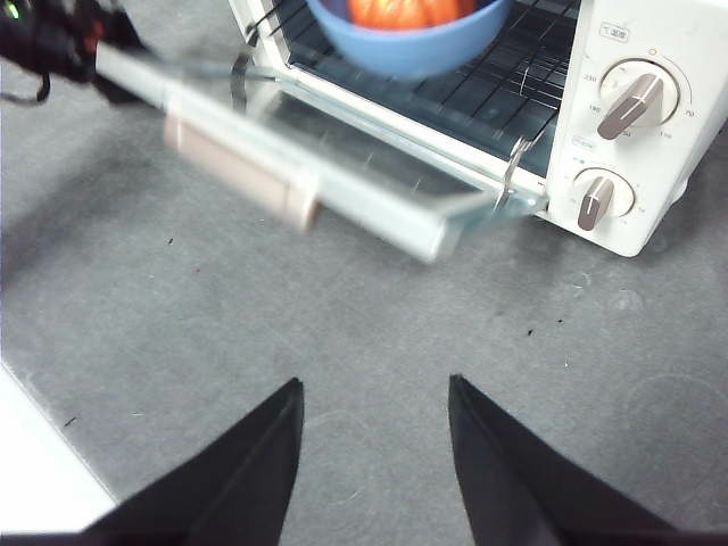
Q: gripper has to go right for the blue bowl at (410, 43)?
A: yes
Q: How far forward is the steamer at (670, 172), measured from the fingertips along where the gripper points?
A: 16.3 centimeters
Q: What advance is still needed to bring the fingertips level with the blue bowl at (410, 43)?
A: 19.6 centimeters
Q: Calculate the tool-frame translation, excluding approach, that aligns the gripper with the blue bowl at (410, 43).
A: right 1.9 centimeters, then up 8.6 centimeters
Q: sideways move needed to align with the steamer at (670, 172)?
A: right 15.3 centimeters
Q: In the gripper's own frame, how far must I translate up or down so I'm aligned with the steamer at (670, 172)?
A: up 2.3 centimeters
